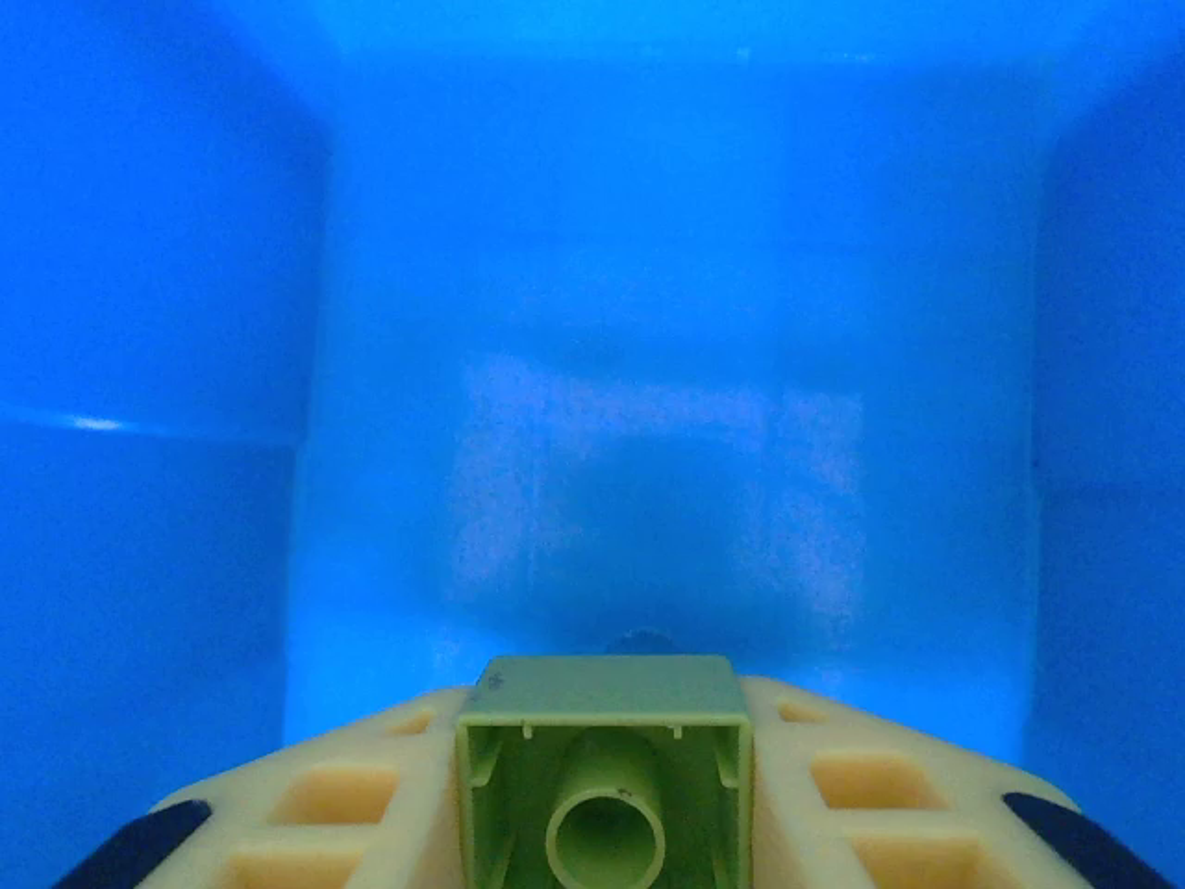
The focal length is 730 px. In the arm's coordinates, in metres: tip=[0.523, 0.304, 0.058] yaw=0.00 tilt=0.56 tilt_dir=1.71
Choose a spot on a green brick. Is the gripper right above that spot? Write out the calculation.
Green brick: at (606, 767)
Going straight down, the gripper lands at: (603, 719)
Gap right in the picture ≈ 0.002 m
Gap up in the picture ≈ -0.001 m
Picture right, in the arm's axes = (cos(yaw), sin(yaw)) = (cos(0.00), sin(0.00)) = (1.000, 0.000)
Picture up, in the arm's axes = (-sin(yaw), cos(yaw)) = (0.000, 1.000)
Move = gap right × picture right + gap up × picture up = 0.002 × (1.000, 0.000) + (-0.001) × (0.000, 1.000) = (0.002, -0.001) m
Goal = tip + move = (0.523, 0.304) + (0.002, -0.001) = (0.525, 0.303) m
Distance to move = √(0.002² + (-0.001)²) = 0.002 m
Lined up (within 0.02 m)? 0.002 < 0.02, so yes
